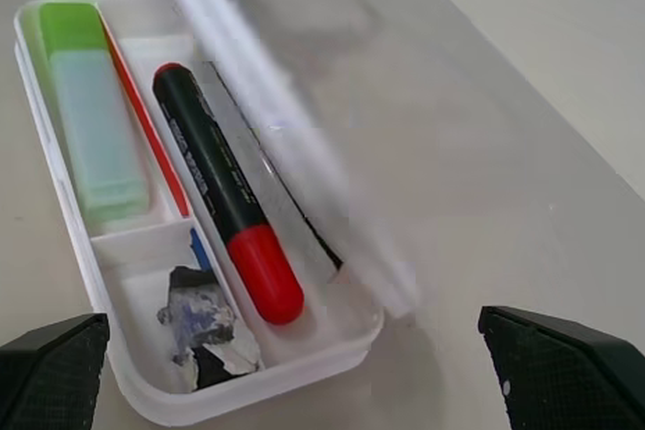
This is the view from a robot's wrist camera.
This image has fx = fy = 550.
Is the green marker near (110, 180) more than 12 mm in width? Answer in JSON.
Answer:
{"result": true}
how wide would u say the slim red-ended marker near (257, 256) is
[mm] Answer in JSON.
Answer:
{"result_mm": 18}
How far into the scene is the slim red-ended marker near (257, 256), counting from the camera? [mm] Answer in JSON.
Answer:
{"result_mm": 196}
